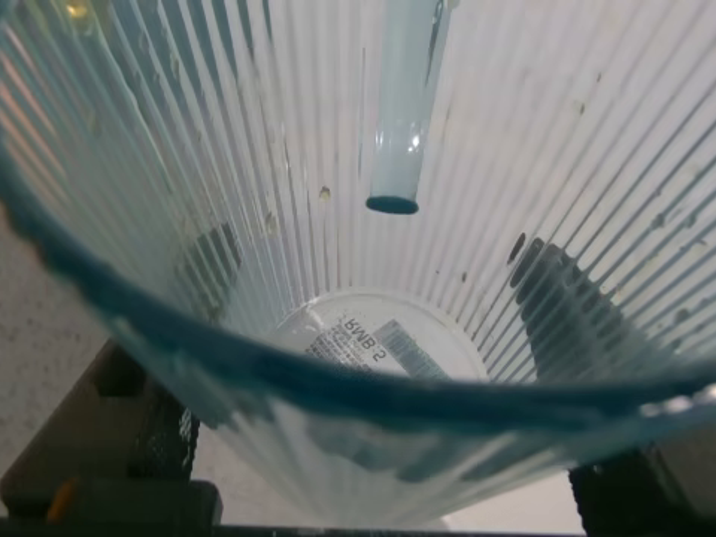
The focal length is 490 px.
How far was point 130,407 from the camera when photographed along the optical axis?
75 millimetres

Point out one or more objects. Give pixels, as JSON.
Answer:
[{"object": "cup", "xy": [378, 269]}]

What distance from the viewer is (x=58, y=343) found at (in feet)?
0.724

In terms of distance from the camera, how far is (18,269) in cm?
21.3

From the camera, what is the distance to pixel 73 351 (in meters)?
0.226

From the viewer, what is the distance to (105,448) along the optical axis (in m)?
0.068

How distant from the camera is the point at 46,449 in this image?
66 millimetres
